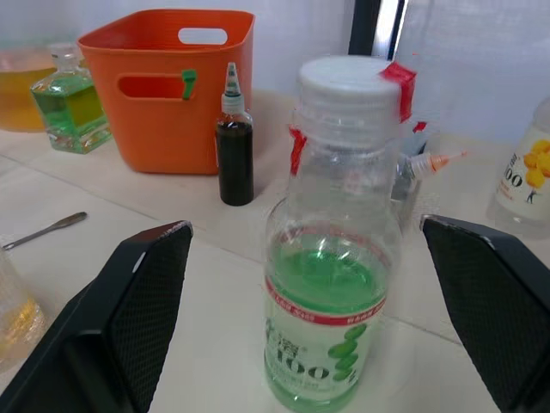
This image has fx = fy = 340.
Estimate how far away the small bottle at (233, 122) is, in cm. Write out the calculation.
Physical span ≈ 14.5 cm
Endpoints: (232, 63), (235, 206)
Span in the image = √((235 - 232)² + (206 - 63)²) = 143 px
Depth = focal length × physical span / span in the image = 340 × 14.5 / 143 = 34.5 cm
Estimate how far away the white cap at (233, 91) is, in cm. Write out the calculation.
Physical span ≈ 4.6 cm
Endpoints: (233, 62), (233, 114)
Span in the image = 114 - 62 = 52 px
Depth = focal length × physical span / span in the image = 340 × 4.6 / 52 = 30.1 cm
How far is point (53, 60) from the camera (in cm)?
42.9
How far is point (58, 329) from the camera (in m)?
0.056
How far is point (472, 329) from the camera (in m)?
0.078
